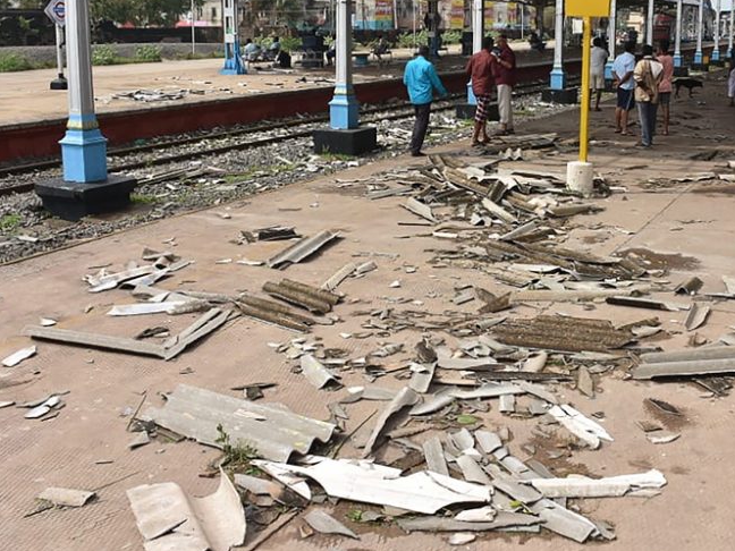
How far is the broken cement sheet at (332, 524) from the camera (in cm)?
412.5
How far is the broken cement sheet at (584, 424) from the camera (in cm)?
508.2
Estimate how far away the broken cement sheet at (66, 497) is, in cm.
432.4
